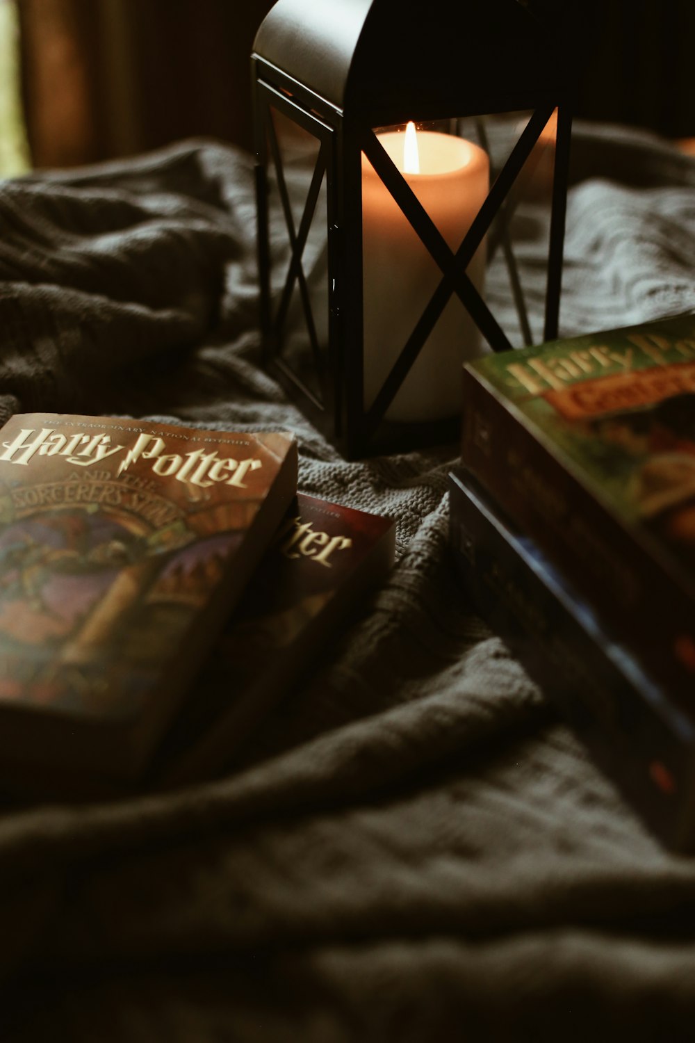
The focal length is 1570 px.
Query: What's the physical length of the white pillar candle?
Result: about 0.145 meters
Query: distance from camera to the white pillar candle?
Result: about 0.791 meters
Query: To pick up the white pillar candle, how wide is it across?
Result: about 0.060 meters
